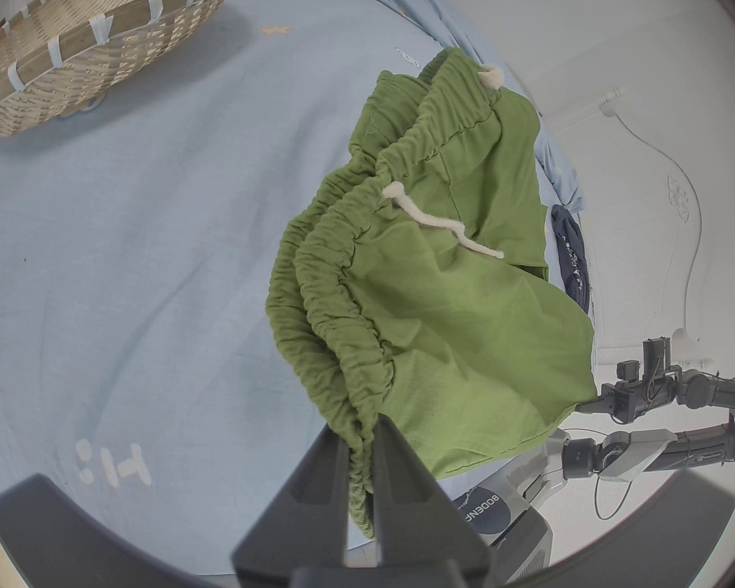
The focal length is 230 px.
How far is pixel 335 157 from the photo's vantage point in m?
0.170

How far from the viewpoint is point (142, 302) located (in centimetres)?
9.2

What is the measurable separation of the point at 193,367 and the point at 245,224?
0.089 meters

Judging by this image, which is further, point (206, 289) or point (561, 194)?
point (561, 194)

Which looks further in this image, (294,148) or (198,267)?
(294,148)

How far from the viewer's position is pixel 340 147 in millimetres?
174

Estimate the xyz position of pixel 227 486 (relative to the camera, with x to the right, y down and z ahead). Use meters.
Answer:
(-0.082, 0.116, 0.100)

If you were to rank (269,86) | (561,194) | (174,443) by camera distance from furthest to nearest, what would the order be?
(561,194) → (269,86) → (174,443)

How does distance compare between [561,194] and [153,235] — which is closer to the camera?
[153,235]

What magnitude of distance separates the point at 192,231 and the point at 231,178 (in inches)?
1.68

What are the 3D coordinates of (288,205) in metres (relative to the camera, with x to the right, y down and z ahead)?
(-0.052, -0.059, 0.144)

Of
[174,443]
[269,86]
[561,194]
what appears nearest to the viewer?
[174,443]

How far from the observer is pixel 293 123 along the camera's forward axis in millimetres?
153

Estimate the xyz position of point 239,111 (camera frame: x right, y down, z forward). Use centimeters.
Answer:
(-9.2, -13.5, 12.9)

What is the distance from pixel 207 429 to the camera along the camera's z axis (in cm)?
10.2

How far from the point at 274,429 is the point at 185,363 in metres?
0.064

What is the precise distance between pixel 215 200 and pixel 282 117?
0.295 feet

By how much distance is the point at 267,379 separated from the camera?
12.5 centimetres

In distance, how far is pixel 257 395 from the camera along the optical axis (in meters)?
0.121

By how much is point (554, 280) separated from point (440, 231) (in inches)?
19.61

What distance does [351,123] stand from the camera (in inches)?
7.28

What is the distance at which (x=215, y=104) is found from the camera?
11.9 centimetres

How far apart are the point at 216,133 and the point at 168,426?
7.29 inches
